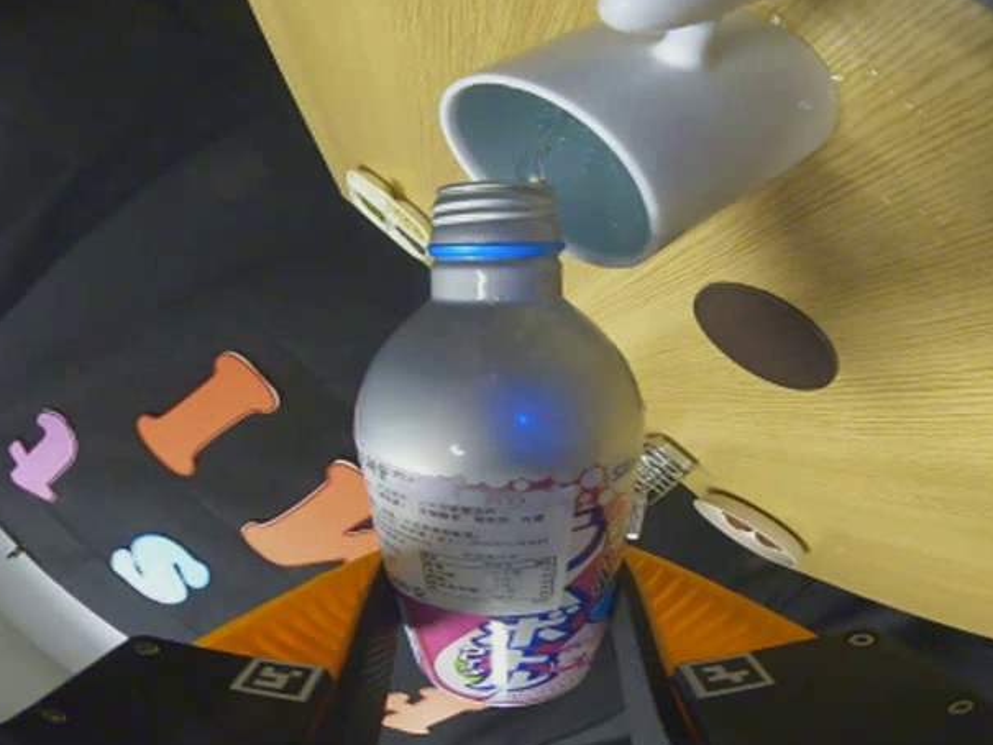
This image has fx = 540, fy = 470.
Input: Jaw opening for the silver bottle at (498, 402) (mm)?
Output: 56 mm
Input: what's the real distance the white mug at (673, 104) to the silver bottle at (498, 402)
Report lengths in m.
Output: 0.073 m
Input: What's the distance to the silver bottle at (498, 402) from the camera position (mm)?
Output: 91 mm
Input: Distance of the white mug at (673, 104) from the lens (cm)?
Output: 8.6 cm
